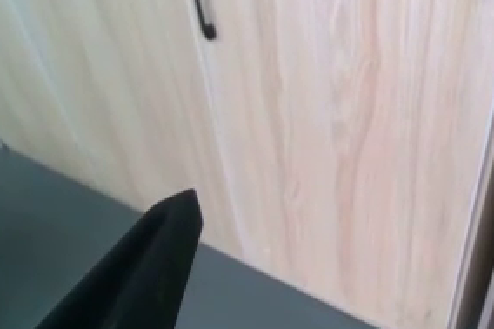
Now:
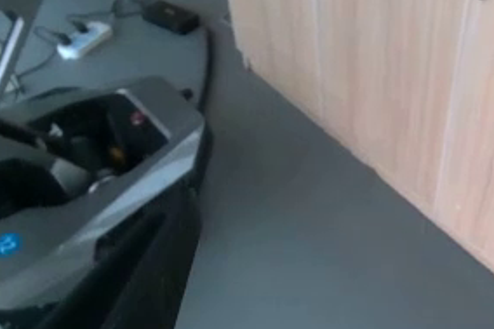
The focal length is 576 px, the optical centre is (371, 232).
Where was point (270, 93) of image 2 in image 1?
[36, 169]
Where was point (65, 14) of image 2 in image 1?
out of view
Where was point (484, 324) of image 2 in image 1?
out of view
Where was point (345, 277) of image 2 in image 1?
out of view
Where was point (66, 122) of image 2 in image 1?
out of view
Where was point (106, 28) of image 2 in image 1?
out of view
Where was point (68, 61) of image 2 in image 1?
out of view
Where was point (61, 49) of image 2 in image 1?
out of view
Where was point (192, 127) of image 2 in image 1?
out of view
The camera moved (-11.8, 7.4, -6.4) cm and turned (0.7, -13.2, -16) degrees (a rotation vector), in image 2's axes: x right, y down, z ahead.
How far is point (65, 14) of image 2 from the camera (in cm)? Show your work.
In image 1: out of view, so can't triangulate
Depth ≈ 170.2 cm
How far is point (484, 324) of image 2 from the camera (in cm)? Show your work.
In image 1: out of view, so can't triangulate
Depth ≈ 110.5 cm
